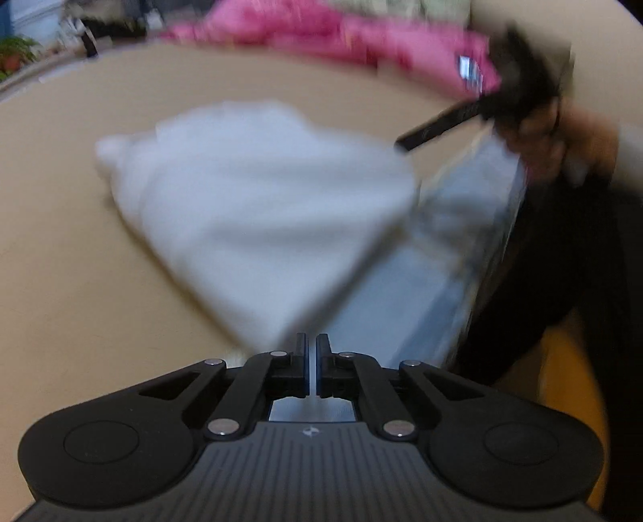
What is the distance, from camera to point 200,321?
0.735 ft

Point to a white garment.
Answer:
[261, 209]

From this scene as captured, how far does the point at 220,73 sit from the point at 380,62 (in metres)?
0.663

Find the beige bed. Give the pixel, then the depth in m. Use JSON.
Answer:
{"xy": [60, 261], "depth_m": 0.234}

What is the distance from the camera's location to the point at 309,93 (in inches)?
24.62

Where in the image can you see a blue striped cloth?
[402, 313]

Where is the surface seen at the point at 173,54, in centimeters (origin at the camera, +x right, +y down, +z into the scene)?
(-53.8, -81.8, 83.1)

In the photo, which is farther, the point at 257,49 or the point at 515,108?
the point at 257,49

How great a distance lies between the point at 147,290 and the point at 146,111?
17.63 inches

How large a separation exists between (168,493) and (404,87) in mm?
1137

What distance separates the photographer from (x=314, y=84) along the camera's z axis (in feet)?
2.245

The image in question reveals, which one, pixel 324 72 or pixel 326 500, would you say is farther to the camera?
pixel 324 72

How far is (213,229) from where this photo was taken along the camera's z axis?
19.2 centimetres

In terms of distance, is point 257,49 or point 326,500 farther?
point 257,49

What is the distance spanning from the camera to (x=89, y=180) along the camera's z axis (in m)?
0.316

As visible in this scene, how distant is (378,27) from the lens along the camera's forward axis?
0.867 metres

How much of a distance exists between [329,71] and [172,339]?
946mm

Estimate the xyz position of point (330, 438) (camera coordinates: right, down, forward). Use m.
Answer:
(0.003, 0.038, 0.061)

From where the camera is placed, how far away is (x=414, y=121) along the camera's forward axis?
24.87 inches

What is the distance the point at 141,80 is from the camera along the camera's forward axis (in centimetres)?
59.7
